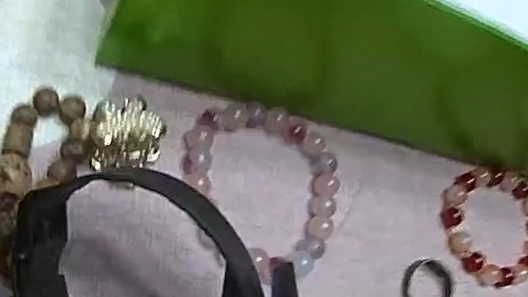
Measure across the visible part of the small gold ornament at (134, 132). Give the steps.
Physical size ~ 2.2 cm
Endpoints: (87, 136), (166, 130)
Apparent size = sqrt((166 - 87)**2 + (136 - 130)**2) = 79 px
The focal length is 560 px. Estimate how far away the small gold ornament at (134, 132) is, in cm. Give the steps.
Depth = focal length * physical size / apparent size = 560 * 2.2 / 79 = 15.6 cm
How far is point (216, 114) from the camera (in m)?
0.17
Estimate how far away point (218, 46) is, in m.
0.15
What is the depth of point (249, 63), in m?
0.16
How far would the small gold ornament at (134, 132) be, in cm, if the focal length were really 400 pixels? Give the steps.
Depth = focal length * physical size / apparent size = 400 * 2.2 / 79 = 11.1 cm
